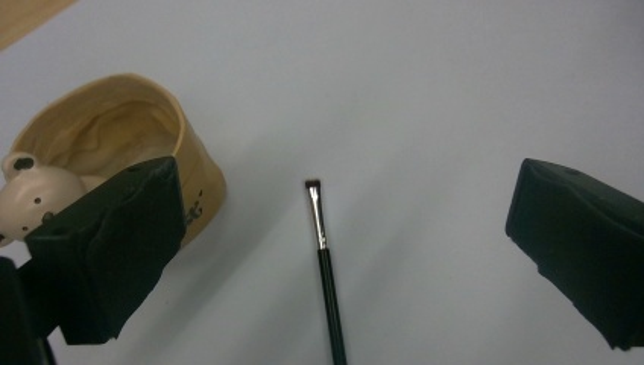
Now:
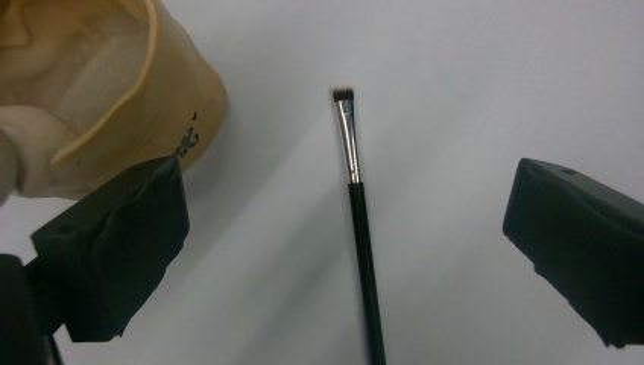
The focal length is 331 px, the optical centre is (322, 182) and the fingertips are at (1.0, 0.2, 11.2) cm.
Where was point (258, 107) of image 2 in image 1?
[249, 194]
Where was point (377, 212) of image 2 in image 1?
[342, 272]
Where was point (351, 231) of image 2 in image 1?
[320, 287]
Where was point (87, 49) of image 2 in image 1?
[130, 154]
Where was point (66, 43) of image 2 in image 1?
[118, 150]
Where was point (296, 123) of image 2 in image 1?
[277, 206]
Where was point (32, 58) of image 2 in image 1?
[96, 159]
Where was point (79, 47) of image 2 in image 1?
[126, 153]
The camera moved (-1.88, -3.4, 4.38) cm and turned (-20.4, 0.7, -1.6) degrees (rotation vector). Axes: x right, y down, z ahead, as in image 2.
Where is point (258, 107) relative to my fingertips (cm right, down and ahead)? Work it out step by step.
Same point in image 1: (249, 194)
Lens distortion: small
With the camera's turn undone = (249, 194) rotated by (20.4, -0.7, 1.6) degrees = (242, 70)
Disparity in y = 70 - 107 = -37 px
Pixels from centre = 70 - 182 = -112 px
Depth = (focal length × move down - pixels from centre × move ahead) / disparity = (331 × (-3.4) - (-112) × 4.38) / (-37) = (-1125.4 - (-490.56)) / (-37) = -634.84 / (-37) = 17.2 cm
Right of the camera = (x - centre x) × depth / focal length = (258 - 322) × 17.2 / 331 = -3.3 cm
Down from the camera = (y - centre y) × depth / focal length = (107 - 182) × 17.2 / 331 = -3.9 cm
From the fingertips = (right, down, depth) - fingertips = (-3.3, -3.9, 17.2) - (1.0, 0.2, 11.2) = (-4.3, -4.1, 6.0) cm
Between the fingers? no
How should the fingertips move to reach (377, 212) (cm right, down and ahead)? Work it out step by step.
Same point in image 1: (342, 272)
Lens distortion: small
With the camera's turn undone = (342, 272) rotated by (20.4, -0.7, 1.6) degrees = (337, 152)
Disparity in y = 152 - 212 = -60 px
Pixels from centre = 152 - 182 = -30 px
Depth = (focal length × move down - pixels from centre × move ahead) / disparity = (331 × (-3.4) - (-30) × 4.38) / (-60) = (-1125.4 - (-131.4)) / (-60) = -994 / (-60) = 16.6 cm
Right of the camera = (x - centre x) × depth / focal length = (377 - 322) × 16.6 / 331 = 2.8 cm
Down from the camera = (y - centre y) × depth / focal length = (212 - 182) × 16.6 / 331 = 1.5 cm
From the fingertips = (right, down, depth) - fingertips = (2.8, 1.5, 16.6) - (1.0, 0.2, 11.2) = (1.8, 1.3, 5.4) cm
Between the fingers? no
